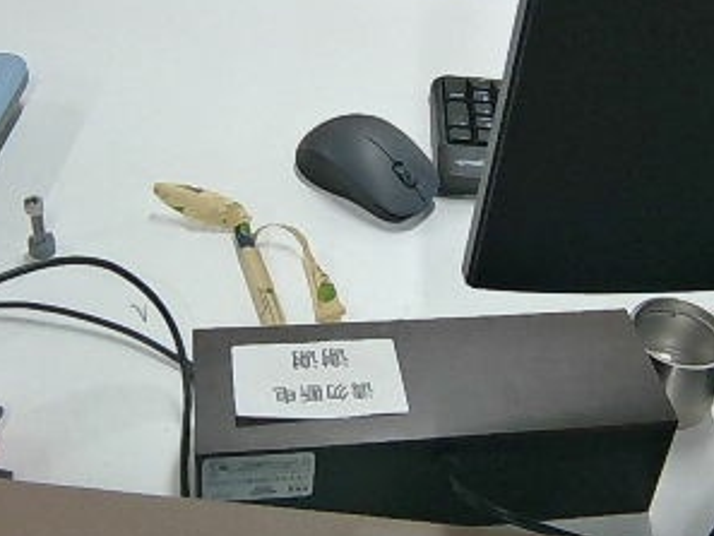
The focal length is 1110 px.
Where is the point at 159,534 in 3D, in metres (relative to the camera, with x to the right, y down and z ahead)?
(-0.072, 0.097, 0.419)

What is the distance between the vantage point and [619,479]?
21.48 inches

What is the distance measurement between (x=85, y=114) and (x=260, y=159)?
0.137 metres

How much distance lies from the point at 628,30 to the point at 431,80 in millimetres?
493

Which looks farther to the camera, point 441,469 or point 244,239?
point 244,239

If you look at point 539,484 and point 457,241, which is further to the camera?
point 457,241

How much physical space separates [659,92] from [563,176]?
52 mm

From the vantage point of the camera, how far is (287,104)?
0.839 m

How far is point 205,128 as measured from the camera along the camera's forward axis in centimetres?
80.9

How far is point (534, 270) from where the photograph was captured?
1.576 feet

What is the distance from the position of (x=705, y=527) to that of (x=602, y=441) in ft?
0.289

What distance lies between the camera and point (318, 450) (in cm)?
50.5

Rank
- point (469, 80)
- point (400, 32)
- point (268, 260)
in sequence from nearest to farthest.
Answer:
1. point (268, 260)
2. point (469, 80)
3. point (400, 32)

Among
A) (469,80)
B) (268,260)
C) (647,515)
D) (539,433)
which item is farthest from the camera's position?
(469,80)

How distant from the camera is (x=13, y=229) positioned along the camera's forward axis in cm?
70.8

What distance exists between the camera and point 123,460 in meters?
0.577

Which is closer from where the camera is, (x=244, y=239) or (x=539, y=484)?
(x=539, y=484)

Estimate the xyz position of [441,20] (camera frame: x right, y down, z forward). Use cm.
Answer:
(7.4, -21.7, 96.0)

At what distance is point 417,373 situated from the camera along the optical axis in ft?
1.772

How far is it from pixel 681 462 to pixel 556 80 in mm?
273

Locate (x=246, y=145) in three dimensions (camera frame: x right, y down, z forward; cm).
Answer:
(-7.9, -8.8, 79.7)

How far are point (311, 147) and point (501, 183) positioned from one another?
0.333 meters

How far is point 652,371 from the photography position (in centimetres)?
55.0
